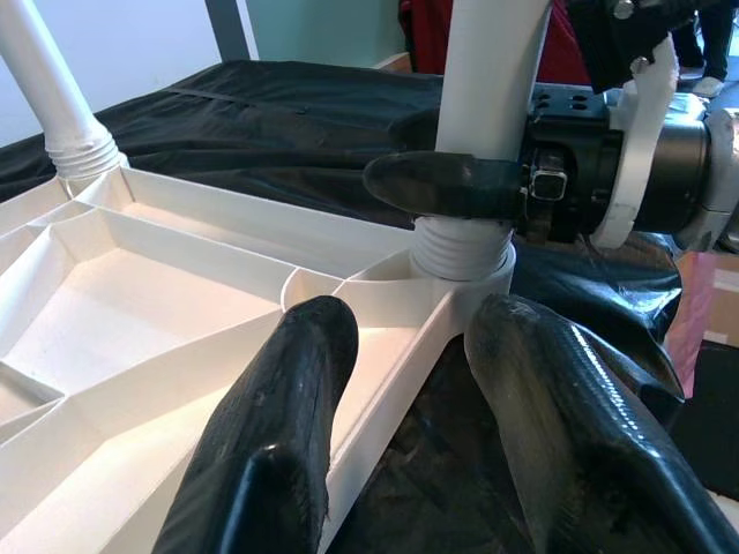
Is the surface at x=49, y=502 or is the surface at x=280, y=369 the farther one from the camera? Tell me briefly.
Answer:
I think the surface at x=49, y=502.
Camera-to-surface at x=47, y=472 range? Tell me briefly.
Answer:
Around 21.0 cm.
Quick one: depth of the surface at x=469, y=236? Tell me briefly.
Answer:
About 22.4 cm from the camera.
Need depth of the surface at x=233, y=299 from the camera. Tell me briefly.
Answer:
Estimated at 30.3 cm.
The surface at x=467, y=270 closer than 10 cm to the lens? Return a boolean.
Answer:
false
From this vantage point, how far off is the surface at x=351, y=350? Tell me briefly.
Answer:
The surface at x=351, y=350 sits about 9.5 cm away.
